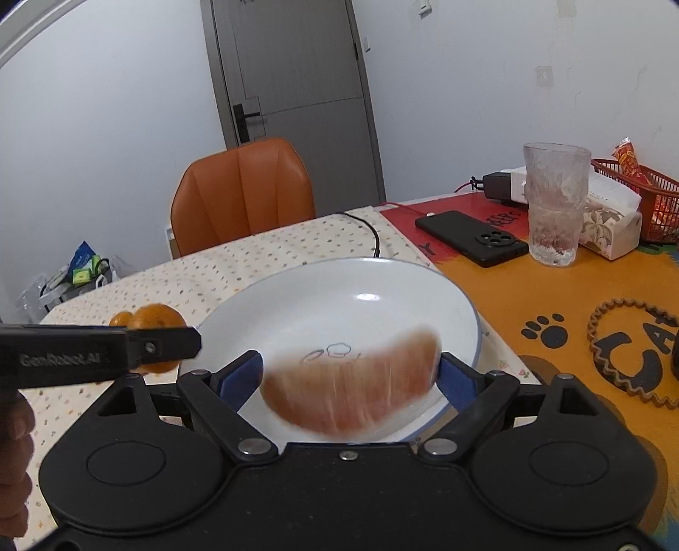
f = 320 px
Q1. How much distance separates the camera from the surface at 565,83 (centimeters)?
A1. 48.4 centimetres.

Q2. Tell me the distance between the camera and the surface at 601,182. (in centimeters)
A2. 30.5 centimetres.

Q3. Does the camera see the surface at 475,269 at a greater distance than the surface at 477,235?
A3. No.

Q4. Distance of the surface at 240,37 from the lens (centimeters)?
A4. 135.6 centimetres.

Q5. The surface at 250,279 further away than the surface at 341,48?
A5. No.

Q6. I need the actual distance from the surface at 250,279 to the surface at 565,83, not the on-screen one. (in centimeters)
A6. 76.4 centimetres.

